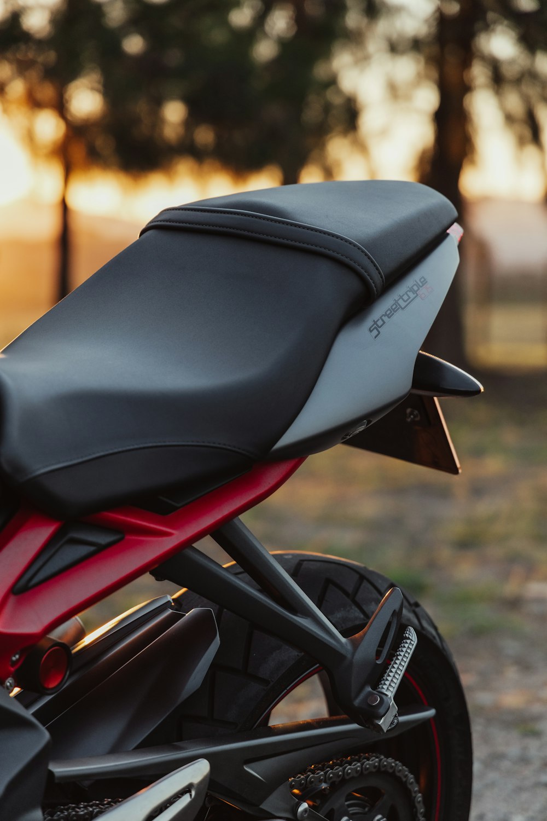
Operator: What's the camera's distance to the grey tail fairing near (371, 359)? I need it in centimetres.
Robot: Depth: 130 centimetres.
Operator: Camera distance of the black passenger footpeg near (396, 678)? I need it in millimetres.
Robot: 1298 millimetres or so.
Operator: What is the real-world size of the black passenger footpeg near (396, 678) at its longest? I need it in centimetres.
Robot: I'd say 10 centimetres.
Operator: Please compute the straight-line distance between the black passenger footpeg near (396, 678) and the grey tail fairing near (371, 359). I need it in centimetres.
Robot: 30 centimetres or so.
